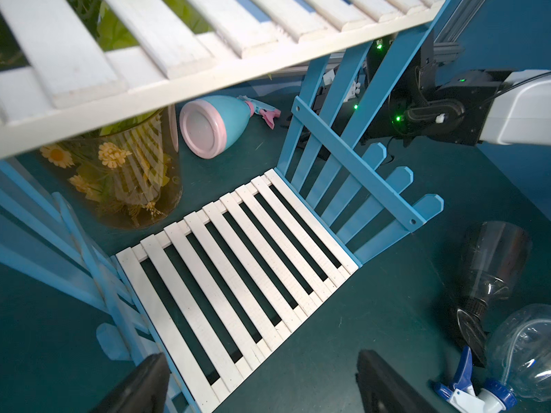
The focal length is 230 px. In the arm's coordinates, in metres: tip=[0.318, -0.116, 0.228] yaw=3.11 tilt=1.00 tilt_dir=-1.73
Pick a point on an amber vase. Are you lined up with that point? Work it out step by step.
Amber vase: pixel (122, 179)
Going straight down, the gripper lands at: (232, 352)
Error right in the picture ~ -0.130 m
Error up in the picture ~ 0.146 m
Picture right, in the arm's axes = (cos(yaw), sin(yaw)) = (cos(3.11), sin(3.11)) = (-1.000, 0.032)
Picture up, in the arm's axes = (-sin(yaw), cos(yaw)) = (-0.032, -1.000)
Move = error right * picture right + error up * picture up = -0.130 * (-1.000, 0.032) + 0.146 * (-0.032, -1.000) = (0.125, -0.150) m
Goal = tip + move = (0.318, -0.116) + (0.125, -0.150) = (0.443, -0.266) m
Distance to move = sqrt(0.125**2 + (-0.150)**2) = 0.195 m
Lined up (within 0.02 m)? 0.195 >= 0.02, so no
